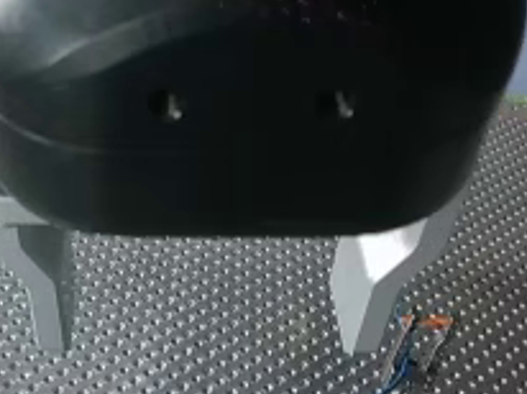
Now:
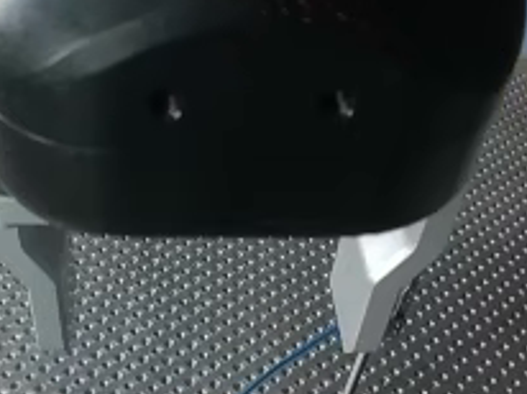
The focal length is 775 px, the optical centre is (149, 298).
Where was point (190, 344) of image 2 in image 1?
[206, 388]
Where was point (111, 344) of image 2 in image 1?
[123, 385]
